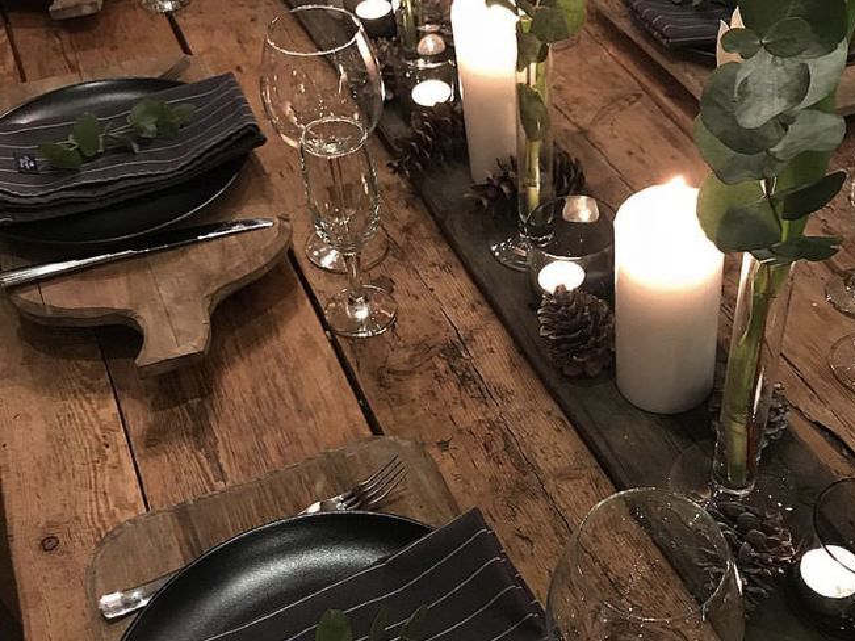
**Question:** Compare the depth of the glass bud vase @ 751,373 and the surface at 29,276; which is closer to the camera?
**Answer:** glass bud vase @ 751,373

**Question:** Now find how far the glass bud vase @ 751,373 is from the wine glass @ 642,624. [inches] Number only.
**Answer:** 6.5

**Question:** Checking: how far is the silver fork @ 331,505 from my camera right now? [inches] Number only.
**Answer:** 41.5

**Question:** Say which is more distant from the camera: the wine glass @ 642,624 or the surface at 141,401.
**Answer:** surface at 141,401

**Question:** Need depth of the surface at 431,616 from the camera. [inches] Number only.
**Answer:** 37.9

**Question:** Guess how far the surface at 360,457 is from the lens. [inches] Number only.
**Answer:** 42.9

